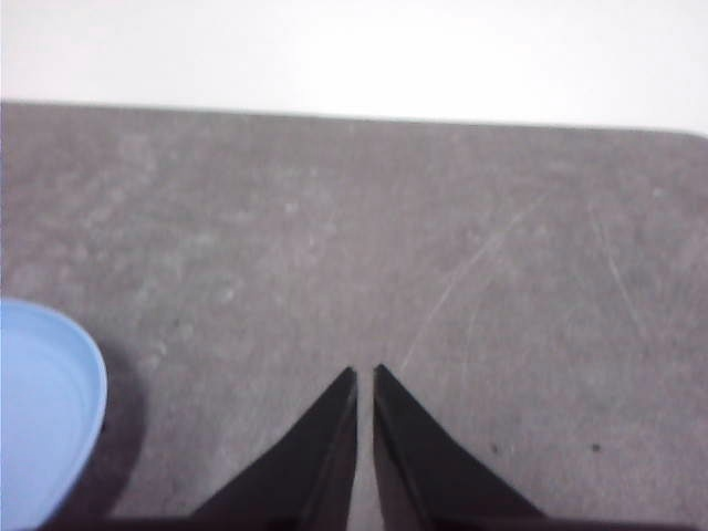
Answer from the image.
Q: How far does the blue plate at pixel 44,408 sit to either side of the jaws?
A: left: 6.5 inches
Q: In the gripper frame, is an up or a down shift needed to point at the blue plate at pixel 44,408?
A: down
